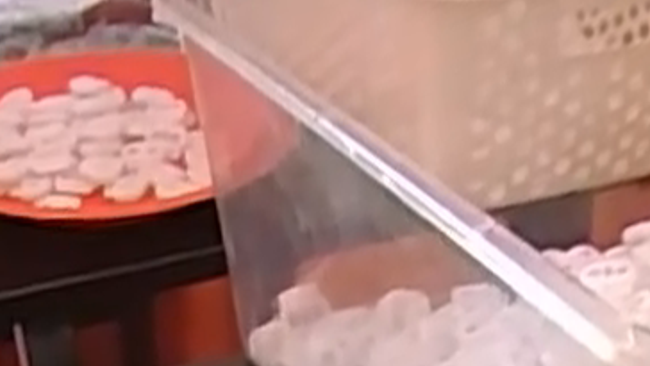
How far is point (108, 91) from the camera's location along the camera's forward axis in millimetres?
722

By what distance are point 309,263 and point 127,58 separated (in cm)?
25.7

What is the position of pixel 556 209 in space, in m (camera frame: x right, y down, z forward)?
(0.113, 0.013, 0.691)

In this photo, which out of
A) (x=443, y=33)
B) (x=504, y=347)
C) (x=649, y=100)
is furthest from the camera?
(x=649, y=100)

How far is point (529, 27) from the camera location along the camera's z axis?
613mm

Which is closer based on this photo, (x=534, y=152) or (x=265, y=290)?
(x=265, y=290)

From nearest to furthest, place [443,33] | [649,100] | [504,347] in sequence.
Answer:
[504,347], [443,33], [649,100]

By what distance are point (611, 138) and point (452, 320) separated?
18.1 centimetres

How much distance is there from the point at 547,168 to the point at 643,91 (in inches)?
2.67

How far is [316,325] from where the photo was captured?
54.1cm

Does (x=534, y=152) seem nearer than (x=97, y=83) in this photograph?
Yes

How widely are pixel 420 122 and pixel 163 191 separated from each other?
12.8cm

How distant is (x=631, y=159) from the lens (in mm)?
680

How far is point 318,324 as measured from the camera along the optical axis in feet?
1.781

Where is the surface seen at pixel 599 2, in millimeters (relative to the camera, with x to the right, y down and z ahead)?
(123, -81, 629)

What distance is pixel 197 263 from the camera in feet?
2.001

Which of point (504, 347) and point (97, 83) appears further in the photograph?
point (97, 83)

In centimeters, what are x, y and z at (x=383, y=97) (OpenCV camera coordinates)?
(2.8, -4.1, 67.4)

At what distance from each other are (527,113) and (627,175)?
0.236ft

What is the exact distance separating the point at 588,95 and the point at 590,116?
1.3 centimetres

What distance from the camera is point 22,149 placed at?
0.676 m

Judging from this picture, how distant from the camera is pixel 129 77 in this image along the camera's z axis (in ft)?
2.447

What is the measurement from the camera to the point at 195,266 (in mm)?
611
